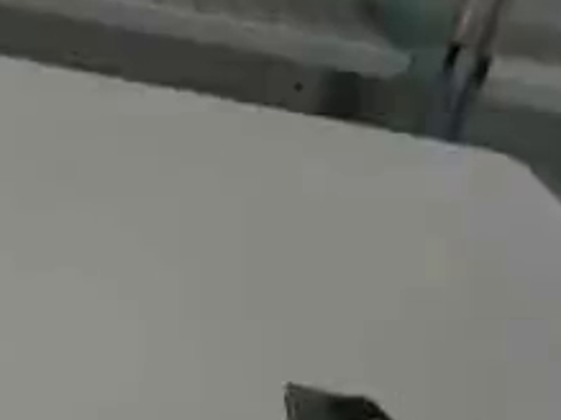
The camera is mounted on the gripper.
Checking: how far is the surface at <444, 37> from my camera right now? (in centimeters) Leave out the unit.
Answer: 122.6
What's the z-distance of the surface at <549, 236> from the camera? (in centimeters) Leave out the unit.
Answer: 61.5
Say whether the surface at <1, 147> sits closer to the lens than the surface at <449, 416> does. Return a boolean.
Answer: False
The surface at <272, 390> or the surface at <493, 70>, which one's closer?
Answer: surface at <272, 390>
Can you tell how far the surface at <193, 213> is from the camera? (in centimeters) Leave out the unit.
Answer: 49.1
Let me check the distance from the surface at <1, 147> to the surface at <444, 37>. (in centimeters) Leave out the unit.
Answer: 84.5
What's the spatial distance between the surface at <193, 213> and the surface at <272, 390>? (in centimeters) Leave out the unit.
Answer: 15.6
